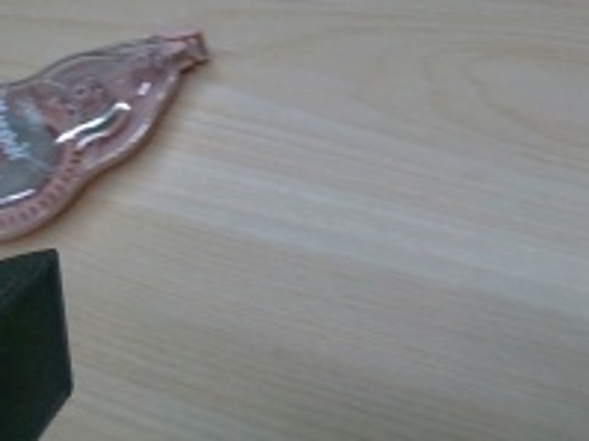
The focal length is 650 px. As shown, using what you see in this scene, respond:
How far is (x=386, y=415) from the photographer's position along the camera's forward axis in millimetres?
146

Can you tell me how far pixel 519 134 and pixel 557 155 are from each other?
0.01 metres

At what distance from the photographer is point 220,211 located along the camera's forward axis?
18.0cm

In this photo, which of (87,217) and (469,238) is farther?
(87,217)

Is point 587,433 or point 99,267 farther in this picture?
point 99,267

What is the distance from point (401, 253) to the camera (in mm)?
165

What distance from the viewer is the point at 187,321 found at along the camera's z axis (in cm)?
16.6

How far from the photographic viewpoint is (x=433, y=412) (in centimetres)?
14.4

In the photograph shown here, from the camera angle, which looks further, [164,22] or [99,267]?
[164,22]

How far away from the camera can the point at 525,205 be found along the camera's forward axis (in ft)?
0.54

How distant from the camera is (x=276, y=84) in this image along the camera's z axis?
19.9 cm

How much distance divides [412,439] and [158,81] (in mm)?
122

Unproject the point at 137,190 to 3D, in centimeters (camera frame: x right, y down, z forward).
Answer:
(-4.5, -0.9, 18.9)

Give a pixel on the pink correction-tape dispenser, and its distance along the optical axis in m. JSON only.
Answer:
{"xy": [51, 137], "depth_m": 0.179}

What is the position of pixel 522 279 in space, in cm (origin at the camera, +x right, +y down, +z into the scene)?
(5.6, 1.5, 15.6)

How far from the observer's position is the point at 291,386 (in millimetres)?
153

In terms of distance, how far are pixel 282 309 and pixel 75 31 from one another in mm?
128

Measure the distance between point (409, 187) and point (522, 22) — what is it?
0.225ft
